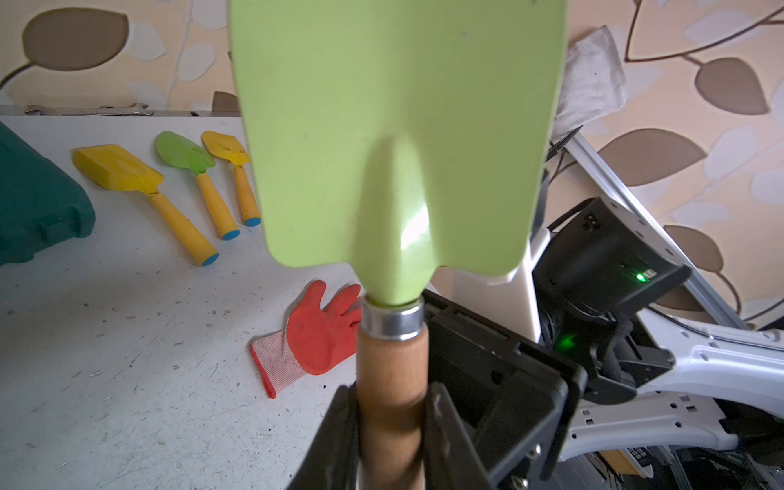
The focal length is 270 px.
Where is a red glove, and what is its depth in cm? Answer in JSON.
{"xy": [317, 341], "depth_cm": 40.2}
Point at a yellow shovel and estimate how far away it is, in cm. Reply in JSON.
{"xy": [107, 164], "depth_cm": 34.6}
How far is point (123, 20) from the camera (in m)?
0.368
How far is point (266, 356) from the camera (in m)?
0.351
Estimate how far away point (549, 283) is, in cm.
18.4
